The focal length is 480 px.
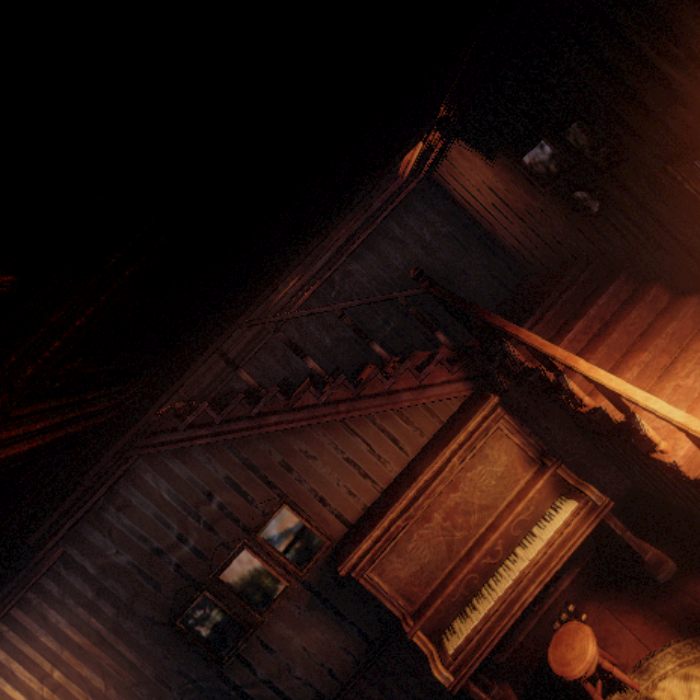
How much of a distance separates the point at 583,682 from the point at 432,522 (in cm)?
147

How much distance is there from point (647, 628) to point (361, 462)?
2.60m

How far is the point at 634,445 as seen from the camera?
368cm

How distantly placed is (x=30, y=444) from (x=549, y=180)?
412 cm

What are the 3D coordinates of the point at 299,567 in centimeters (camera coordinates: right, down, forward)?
(-46, 205, 471)

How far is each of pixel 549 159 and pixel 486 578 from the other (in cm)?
352

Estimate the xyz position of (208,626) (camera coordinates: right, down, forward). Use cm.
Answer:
(-128, 253, 466)

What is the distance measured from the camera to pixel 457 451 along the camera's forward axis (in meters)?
4.22

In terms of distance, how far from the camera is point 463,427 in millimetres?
4213

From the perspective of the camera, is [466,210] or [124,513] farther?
[466,210]

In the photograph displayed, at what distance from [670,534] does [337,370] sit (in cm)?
345

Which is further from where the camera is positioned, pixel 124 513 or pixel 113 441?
pixel 124 513

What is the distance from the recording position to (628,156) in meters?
3.20

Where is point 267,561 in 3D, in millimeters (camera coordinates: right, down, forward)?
(-755, 1967, 4676)

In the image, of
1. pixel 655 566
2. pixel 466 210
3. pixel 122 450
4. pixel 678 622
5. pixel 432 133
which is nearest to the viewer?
pixel 678 622

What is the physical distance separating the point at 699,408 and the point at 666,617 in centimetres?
159

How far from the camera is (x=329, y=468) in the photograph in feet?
15.5

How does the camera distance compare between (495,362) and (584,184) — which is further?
(495,362)

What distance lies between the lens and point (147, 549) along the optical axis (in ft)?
15.3

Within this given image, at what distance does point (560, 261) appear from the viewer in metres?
5.12

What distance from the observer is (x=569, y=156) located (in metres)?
3.66

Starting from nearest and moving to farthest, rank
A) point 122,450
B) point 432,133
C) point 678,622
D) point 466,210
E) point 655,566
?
point 678,622
point 655,566
point 122,450
point 432,133
point 466,210

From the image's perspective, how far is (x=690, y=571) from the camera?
12.1 ft
